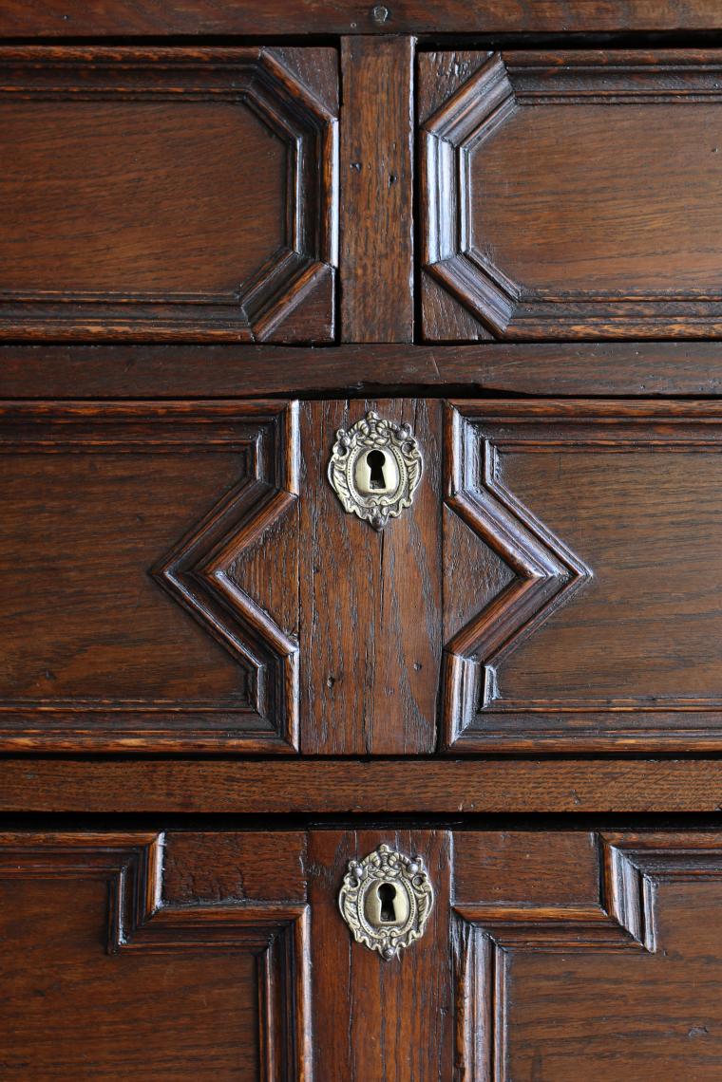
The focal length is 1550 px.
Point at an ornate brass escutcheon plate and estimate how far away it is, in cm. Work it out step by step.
Pixel: (387, 901)
Edge pixels: (387, 960), (388, 845)
Span in the image = √((388 - 387)² + (960 - 845)²) = 115 px
Real span ≈ 6.5 cm
Distance from the camera = focal length × real span / span in the image = 1550 × 6.5 / 115 = 87.6 cm
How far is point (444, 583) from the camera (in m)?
0.878
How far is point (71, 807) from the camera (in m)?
0.882
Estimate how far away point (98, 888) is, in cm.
88.7
